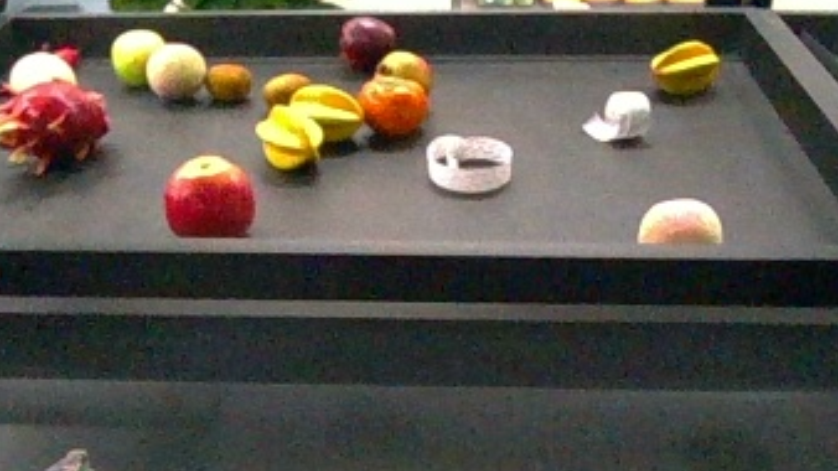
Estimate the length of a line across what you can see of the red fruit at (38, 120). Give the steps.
Actual size ≈ 9.1 cm
Edges: (28, 90), (54, 163)
Size in pixels = sqrt((54 - 28)^2 + (163 - 90)^2) = 77 px
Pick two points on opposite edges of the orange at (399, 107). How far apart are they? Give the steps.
Actual size ≈ 8.1 cm
Edges: (363, 107), (427, 107)
Size in pixels = 427 - 363 = 64 px
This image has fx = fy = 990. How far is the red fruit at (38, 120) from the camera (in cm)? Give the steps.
Distance from the camera = focal length * actual size / size in pixels = 990 * 9.1 / 77 = 117.0 cm
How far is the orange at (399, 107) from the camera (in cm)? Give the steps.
Distance from the camera = focal length * actual size / size in pixels = 990 * 8.1 / 64 = 125.3 cm
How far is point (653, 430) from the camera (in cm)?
76.9
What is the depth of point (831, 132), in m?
1.11
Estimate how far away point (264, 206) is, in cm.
109.7
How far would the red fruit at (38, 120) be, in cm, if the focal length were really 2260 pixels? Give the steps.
Distance from the camera = focal length * actual size / size in pixels = 2260 * 9.1 / 77 = 267.1 cm
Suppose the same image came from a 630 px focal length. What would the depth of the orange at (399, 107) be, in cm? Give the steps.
Distance from the camera = focal length * actual size / size in pixels = 630 * 8.1 / 64 = 79.7 cm
